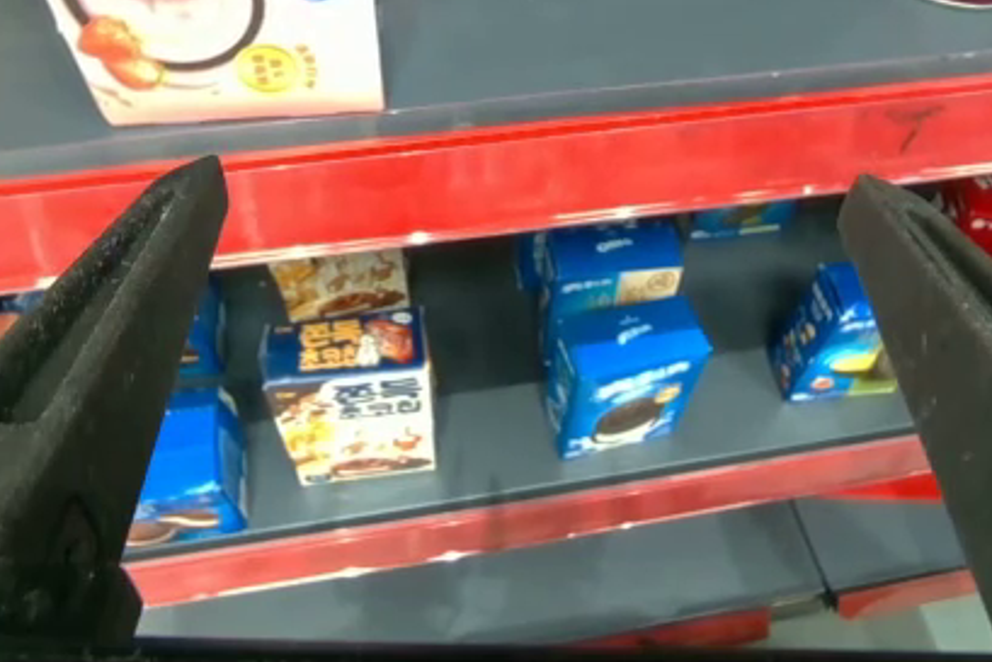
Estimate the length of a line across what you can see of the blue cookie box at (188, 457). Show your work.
Physical size ≈ 11.1 cm
Edge pixels: (186, 392), (191, 540)
Size in pixels = √((191 - 186)² + (540 - 392)²) = 148 px
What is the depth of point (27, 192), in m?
0.26
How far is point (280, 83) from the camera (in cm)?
26.4
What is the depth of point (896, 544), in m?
1.00
